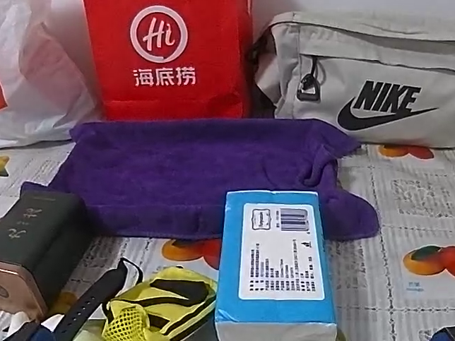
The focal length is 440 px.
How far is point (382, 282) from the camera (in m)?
0.40
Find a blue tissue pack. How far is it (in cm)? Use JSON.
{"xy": [274, 313], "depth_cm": 30.7}
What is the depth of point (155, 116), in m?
0.66
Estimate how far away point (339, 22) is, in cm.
55.4
